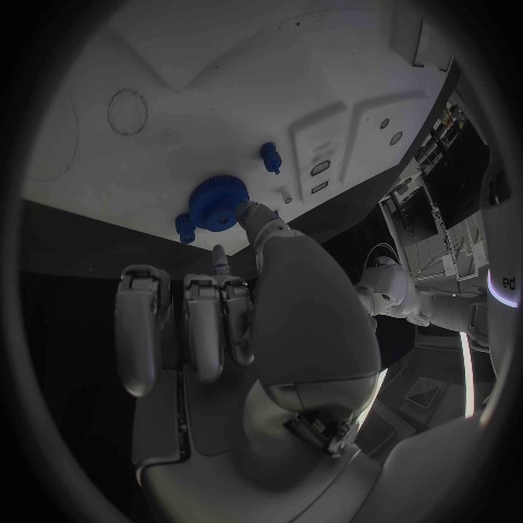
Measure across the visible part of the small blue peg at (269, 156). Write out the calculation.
Real size ≈ 2.3 cm
Opposite edges: (264, 144), (278, 174)
Apparent size = √((278 - 264)² + (174 - 144)²) = 33 px
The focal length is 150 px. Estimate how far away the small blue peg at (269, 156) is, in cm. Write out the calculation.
Distance = focal length · real size / apparent size = 150 · 2.3 / 33 = 10.5 cm
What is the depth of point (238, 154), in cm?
10.3
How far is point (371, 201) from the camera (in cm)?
34.0
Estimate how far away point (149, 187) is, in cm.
9.0
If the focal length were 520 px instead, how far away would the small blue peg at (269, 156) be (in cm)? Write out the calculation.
Distance = focal length · real size / apparent size = 520 · 2.3 / 33 = 36.2 cm
